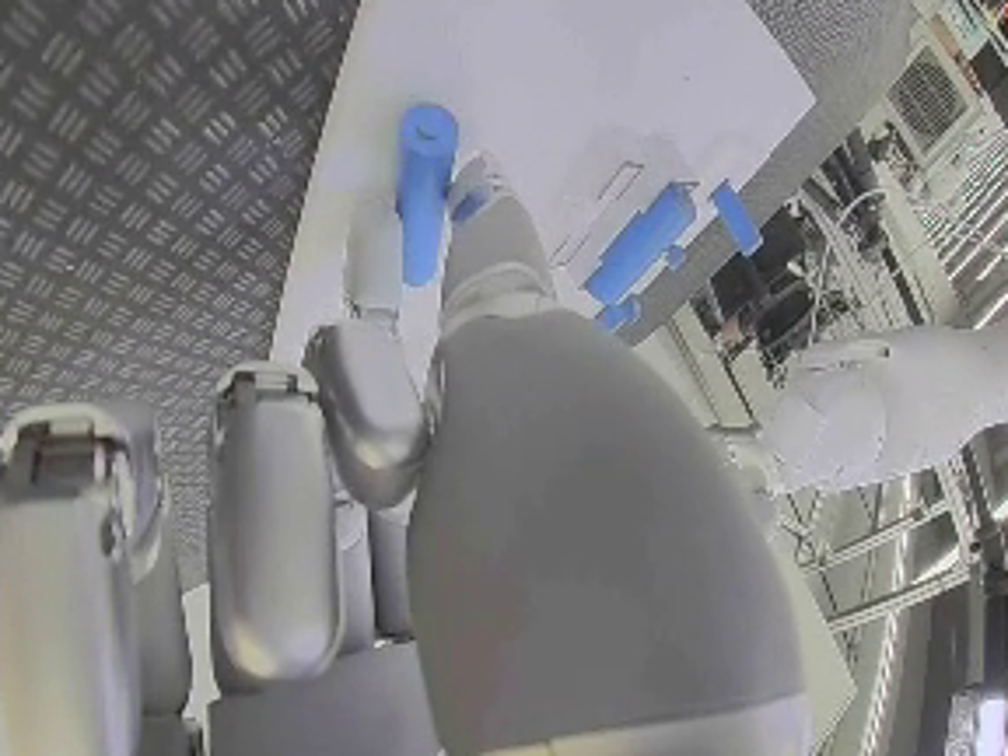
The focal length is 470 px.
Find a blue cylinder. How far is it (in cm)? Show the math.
Position in the image: (673, 211)
Edge pixels: (592, 295), (688, 193)
Span in the image = √((688 − 592)² + (295 − 193)²) = 140 px
Physical span ≈ 6.3 cm
Distance = focal length × physical span / span in the image = 470 × 6.3 / 140 = 21.1 cm
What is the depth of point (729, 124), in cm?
22.5
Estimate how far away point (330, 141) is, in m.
0.109
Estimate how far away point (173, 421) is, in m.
0.163
